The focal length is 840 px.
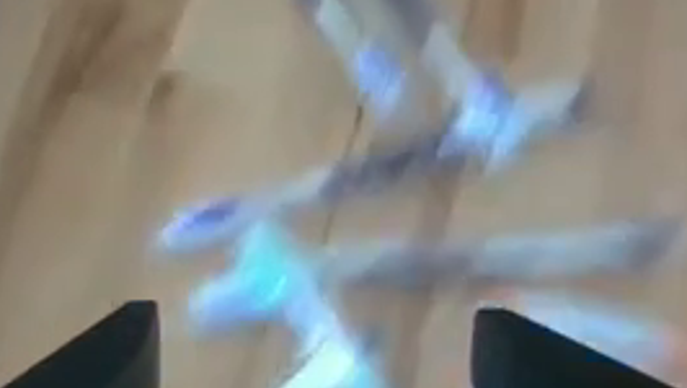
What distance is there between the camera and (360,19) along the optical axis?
1.224ft

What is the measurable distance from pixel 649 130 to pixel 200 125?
0.190 metres

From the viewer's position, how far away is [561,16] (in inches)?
15.36

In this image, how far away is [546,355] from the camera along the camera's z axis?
0.304ft

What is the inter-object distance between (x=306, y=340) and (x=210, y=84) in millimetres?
118

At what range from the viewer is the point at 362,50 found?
366 millimetres

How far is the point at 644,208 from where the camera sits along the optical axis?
0.355 metres

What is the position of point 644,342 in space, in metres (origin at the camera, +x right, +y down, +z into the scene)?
(0.112, 0.056, 0.329)

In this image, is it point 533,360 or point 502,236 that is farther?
point 502,236

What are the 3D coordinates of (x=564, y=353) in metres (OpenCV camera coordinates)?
(0.023, 0.017, 0.093)

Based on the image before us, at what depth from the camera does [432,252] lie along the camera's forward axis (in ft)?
1.090

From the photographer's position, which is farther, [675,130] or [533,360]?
[675,130]

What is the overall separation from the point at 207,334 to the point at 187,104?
99 millimetres

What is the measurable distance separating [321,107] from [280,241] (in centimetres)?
6.4

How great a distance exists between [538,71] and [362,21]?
0.260ft

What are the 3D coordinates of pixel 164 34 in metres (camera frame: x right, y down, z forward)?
(-0.079, -0.070, 0.360)

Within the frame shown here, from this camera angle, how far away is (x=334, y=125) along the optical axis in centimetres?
35.2

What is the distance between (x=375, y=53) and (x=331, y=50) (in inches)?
0.75

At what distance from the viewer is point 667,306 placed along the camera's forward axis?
33.8cm

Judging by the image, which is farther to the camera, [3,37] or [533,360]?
[3,37]

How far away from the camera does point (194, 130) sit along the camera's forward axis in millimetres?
344
